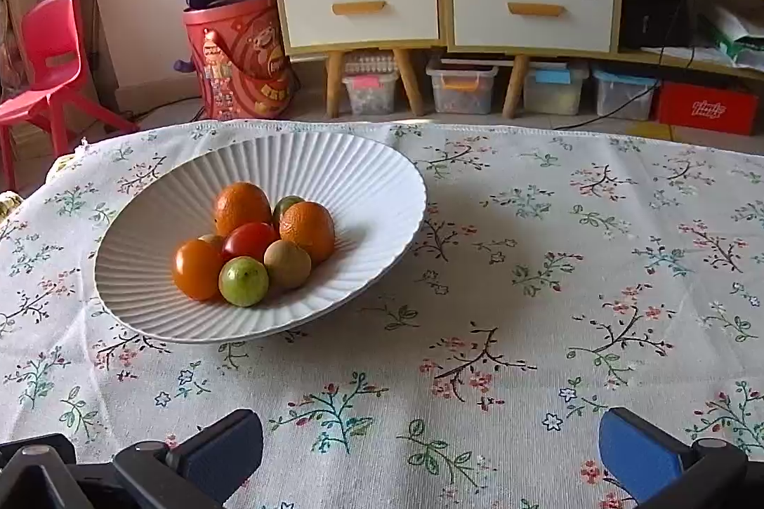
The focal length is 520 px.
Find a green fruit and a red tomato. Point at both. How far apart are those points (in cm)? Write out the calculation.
Green fruit: pixel (245, 281), depth ≈ 25.5 cm
Red tomato: pixel (198, 262), depth ≈ 26.6 cm
Gap in the image plane ≈ 3.4 cm
Depth gap = 26.6 - 25.5 = 1.1 cm
Straight-line distance = √(gap in the image plane² + depth gap²) = √(3.4² + 1.1²) = 3.6 cm
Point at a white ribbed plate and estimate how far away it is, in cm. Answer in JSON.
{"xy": [373, 192], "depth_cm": 32.9}
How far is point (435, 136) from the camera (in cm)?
44.3
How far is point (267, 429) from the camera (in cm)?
23.4
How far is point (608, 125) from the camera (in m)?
1.19
